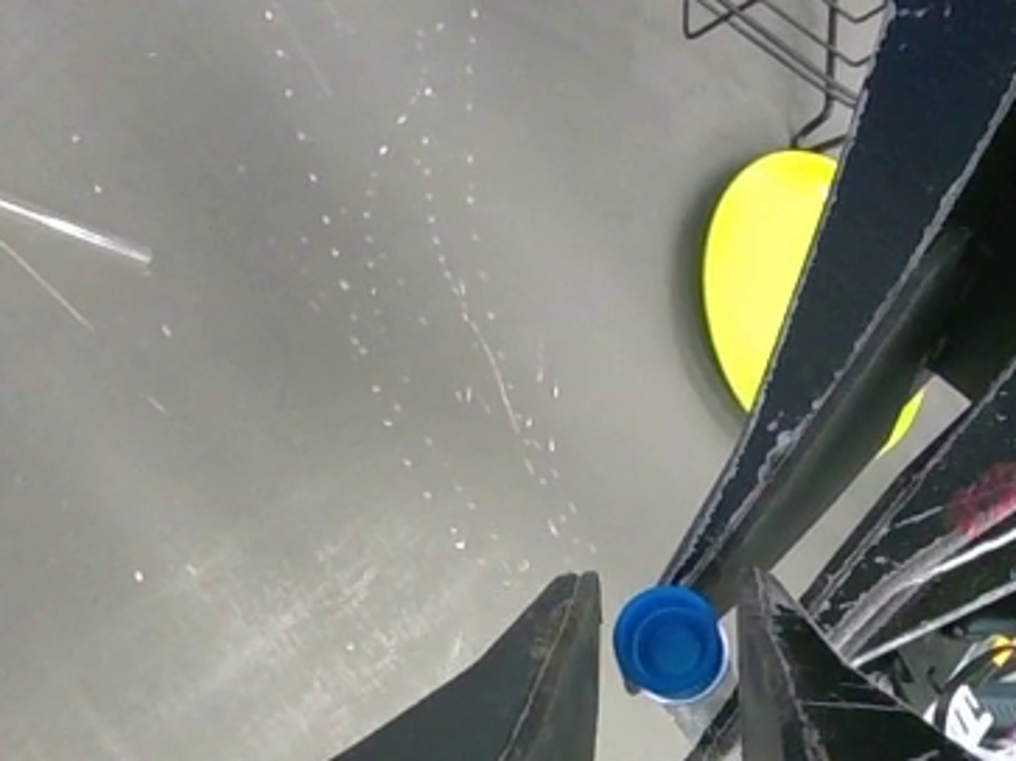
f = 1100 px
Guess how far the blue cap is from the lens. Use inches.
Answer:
Roughly 5.1 inches.
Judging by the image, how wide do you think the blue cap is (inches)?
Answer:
Roughly 0.5 inches.
